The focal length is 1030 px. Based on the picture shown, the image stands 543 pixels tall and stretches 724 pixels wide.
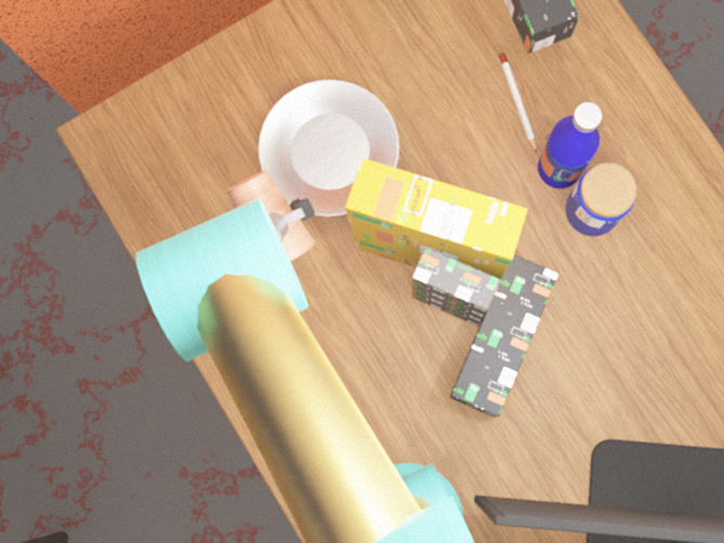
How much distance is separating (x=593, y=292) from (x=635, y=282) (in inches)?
2.27

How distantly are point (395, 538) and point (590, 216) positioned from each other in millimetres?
685

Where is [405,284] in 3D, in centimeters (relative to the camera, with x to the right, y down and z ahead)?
(5.8, 1.8, 137.2)

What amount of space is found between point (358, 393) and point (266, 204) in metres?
0.327

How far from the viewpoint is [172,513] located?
6.750 ft

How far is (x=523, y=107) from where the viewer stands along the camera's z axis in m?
1.394

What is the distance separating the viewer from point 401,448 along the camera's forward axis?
4.392ft

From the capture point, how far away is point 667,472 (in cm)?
130.7

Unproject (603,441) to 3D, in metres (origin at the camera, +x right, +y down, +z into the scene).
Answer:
(0.312, 0.219, 1.319)

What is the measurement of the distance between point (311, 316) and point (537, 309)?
0.978 feet

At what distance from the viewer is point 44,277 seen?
84.44 inches

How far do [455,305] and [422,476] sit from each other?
21.1 cm

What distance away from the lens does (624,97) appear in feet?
4.586

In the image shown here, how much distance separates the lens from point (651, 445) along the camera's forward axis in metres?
1.314

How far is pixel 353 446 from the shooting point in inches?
29.53

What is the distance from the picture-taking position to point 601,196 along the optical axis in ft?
4.104

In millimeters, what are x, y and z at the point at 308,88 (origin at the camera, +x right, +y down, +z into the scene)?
(-72, -247, 1399)

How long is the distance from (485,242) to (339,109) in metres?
0.386
